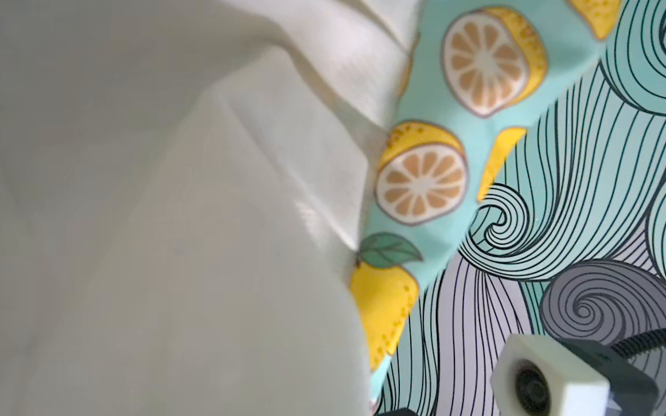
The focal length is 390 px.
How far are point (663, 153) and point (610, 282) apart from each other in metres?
0.154

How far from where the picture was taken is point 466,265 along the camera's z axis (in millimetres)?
564

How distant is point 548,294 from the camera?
52.5 centimetres

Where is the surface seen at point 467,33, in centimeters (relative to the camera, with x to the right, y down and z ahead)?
(2.9, -3.5, 8.2)

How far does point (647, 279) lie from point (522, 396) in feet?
1.398

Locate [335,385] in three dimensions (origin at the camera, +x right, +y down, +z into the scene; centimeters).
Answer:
(0.0, 3.3, 8.0)

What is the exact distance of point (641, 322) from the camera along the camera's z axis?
48.5 cm

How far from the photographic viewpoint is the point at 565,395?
148 millimetres

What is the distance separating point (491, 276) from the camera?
1.806 ft

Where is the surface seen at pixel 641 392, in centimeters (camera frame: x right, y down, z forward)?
(11.0, 6.1, 15.0)

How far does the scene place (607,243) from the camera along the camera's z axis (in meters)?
0.493

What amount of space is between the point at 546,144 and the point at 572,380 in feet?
1.406

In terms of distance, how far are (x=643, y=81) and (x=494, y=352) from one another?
0.365 metres

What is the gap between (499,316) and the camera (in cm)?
55.1

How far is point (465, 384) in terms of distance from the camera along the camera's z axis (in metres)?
0.575

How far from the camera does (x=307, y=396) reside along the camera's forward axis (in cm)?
7.9
